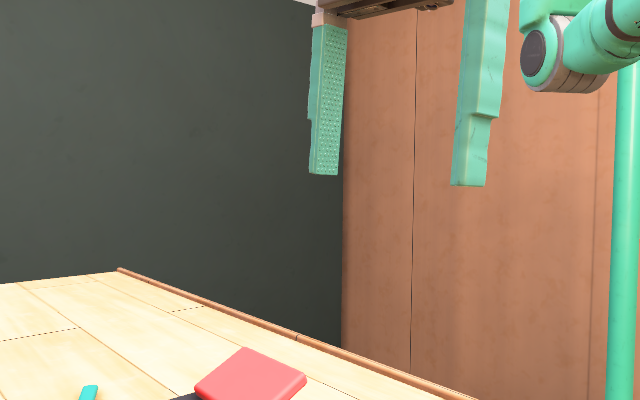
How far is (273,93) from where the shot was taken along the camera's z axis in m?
2.467

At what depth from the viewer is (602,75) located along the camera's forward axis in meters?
0.866

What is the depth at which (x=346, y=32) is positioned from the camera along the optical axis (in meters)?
0.440

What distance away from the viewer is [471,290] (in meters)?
2.244

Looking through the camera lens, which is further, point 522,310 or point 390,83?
point 390,83

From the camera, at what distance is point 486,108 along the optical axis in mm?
328

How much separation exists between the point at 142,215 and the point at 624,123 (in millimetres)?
1647

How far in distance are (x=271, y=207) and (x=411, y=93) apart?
83.1 cm

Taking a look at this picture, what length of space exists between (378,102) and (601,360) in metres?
1.454

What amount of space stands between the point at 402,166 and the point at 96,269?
54.56 inches

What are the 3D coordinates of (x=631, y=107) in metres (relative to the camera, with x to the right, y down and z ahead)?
(0.733, -0.218, 1.261)

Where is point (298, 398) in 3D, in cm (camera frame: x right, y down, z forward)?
(-2.3, 20.8, 56.1)

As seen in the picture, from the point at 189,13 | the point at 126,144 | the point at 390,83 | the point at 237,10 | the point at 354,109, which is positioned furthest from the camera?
the point at 354,109

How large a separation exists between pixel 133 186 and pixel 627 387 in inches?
67.71

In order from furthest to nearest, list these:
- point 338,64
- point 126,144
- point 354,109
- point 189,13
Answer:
point 354,109, point 189,13, point 126,144, point 338,64

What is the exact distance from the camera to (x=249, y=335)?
2.548 ft

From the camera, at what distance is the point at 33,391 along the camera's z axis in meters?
0.571

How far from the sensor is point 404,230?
2509mm

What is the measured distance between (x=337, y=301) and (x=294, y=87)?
3.651 feet

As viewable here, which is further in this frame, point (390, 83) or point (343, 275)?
point (343, 275)

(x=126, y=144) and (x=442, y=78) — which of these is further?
(x=442, y=78)

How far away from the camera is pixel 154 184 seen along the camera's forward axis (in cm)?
211.0

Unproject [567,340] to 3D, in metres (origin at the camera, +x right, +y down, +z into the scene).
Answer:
(0.899, 0.510, 1.946)
